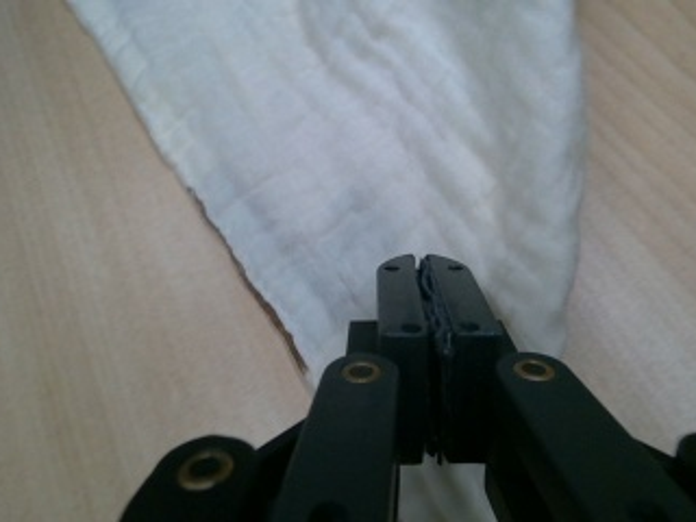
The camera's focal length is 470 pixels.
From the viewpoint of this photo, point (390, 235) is 4 inches away.
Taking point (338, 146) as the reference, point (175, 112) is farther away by 1 inch.
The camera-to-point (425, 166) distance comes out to 4 inches.
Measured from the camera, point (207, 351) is 5 inches away.
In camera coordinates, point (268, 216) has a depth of 5 inches.
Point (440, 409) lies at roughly 3 inches from the camera.
